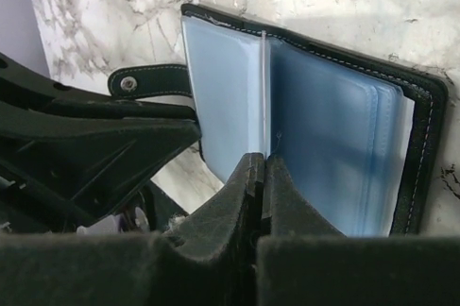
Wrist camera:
<question>does the gripper's pointing line pass within 5 cm of the holder at (x=341, y=133)
Write 1 for yes and 0 for no.</question>
<answer>1</answer>
<question>What's the range from the camera to the holder at (x=341, y=133)? In centimetres, please.</question>
<answer>16.0 cm.</answer>
